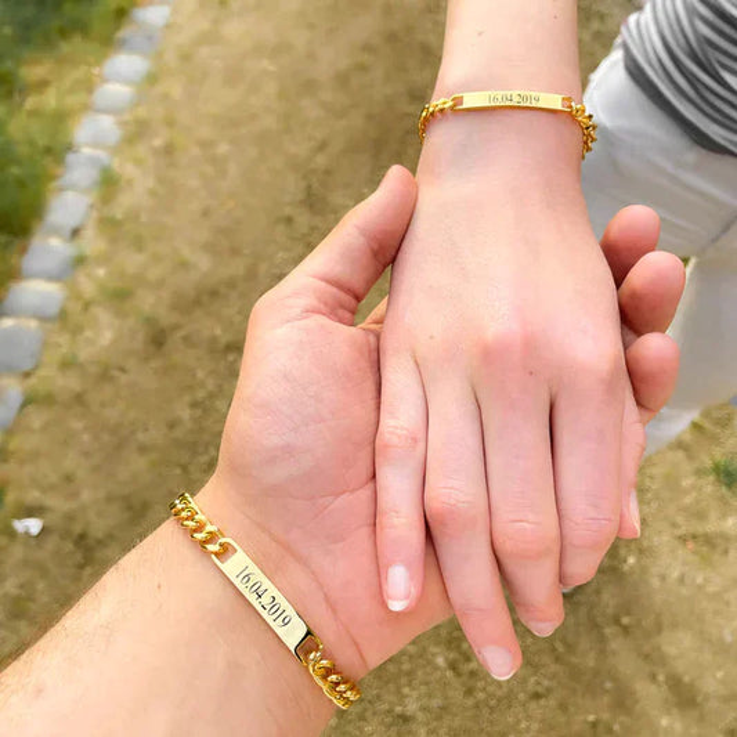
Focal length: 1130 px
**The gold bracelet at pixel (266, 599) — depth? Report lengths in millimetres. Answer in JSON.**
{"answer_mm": 284}

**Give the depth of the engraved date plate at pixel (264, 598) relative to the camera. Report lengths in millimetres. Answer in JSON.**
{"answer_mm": 284}

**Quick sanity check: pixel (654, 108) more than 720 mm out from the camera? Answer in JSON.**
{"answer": false}

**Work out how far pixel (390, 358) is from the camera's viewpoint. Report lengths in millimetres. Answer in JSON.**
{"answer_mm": 295}

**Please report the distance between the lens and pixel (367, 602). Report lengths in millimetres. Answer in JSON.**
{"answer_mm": 289}

